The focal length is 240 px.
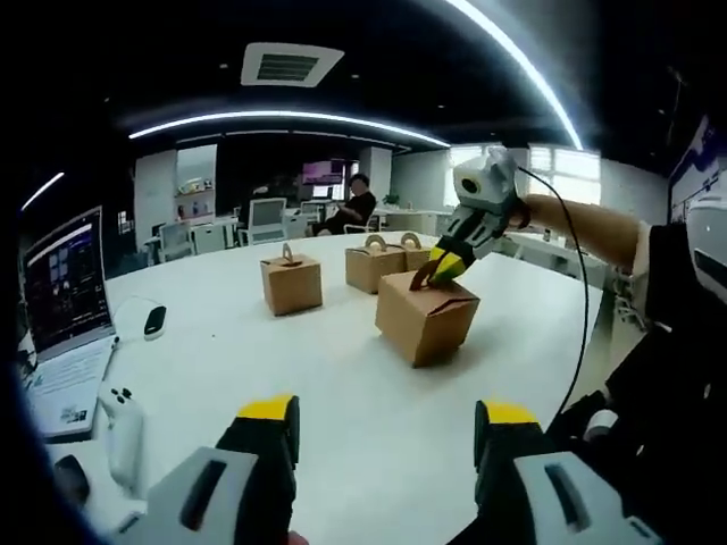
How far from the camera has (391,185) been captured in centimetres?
627.4

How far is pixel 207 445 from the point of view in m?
0.147

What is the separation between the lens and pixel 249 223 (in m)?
2.243

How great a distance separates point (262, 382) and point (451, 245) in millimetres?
290

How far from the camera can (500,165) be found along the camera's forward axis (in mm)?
236

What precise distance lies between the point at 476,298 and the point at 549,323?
253mm

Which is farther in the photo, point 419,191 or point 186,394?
point 419,191

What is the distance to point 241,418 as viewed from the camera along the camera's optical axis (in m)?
0.074

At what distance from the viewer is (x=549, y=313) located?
1.451 feet

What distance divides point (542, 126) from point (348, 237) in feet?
13.149

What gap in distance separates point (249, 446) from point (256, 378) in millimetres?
226

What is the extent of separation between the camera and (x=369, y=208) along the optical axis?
2592 mm

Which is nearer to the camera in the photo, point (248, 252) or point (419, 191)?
point (248, 252)

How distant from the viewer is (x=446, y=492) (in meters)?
0.136

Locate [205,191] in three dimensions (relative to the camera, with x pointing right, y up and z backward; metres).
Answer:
(-2.741, 1.546, -2.753)

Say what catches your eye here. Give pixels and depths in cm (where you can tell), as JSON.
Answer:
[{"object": "open laptop", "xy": [63, 298]}, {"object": "single box", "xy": [291, 283], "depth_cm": 39.3}, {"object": "dark phone", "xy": [155, 321]}, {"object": "white controller", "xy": [120, 416]}, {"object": "white table", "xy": [341, 397], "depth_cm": 23.8}, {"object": "brown paper box", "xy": [423, 323], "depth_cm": 26.0}]

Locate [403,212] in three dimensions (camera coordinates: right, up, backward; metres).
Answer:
(0.398, 1.359, -4.042)
